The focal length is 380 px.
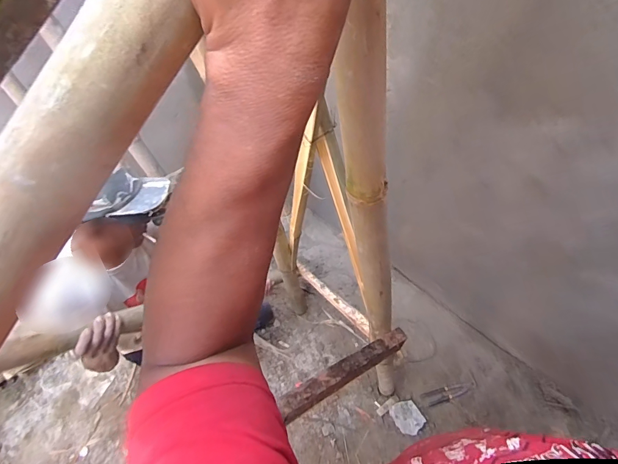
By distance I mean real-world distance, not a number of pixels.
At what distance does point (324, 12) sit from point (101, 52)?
106 mm

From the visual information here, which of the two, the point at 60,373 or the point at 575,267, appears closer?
the point at 575,267

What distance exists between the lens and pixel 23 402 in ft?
5.425

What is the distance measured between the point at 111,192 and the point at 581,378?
5.252 feet

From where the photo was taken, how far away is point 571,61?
707 mm

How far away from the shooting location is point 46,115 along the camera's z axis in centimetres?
18.2

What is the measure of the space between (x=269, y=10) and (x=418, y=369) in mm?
1557

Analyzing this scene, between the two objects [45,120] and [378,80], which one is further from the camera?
[378,80]

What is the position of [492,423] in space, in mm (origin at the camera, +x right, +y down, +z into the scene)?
(710, 738, 1409)

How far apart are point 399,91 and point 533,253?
0.696 meters

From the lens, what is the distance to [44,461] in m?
1.474

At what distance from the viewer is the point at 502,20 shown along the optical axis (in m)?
0.766

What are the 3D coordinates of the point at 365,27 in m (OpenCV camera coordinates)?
(0.051, -0.183, 0.334)

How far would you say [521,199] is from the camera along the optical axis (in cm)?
112.2

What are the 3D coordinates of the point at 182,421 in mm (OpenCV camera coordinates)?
(-80, 121, 246)

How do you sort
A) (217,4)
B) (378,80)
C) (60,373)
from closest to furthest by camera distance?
1. (217,4)
2. (378,80)
3. (60,373)

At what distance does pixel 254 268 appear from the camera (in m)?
0.270

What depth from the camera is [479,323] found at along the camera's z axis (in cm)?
149.7

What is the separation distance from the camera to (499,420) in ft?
4.643

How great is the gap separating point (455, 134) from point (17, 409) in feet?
6.514

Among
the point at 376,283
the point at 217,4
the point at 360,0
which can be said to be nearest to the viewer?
the point at 217,4

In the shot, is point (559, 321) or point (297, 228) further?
point (559, 321)

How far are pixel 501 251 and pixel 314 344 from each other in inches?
33.21
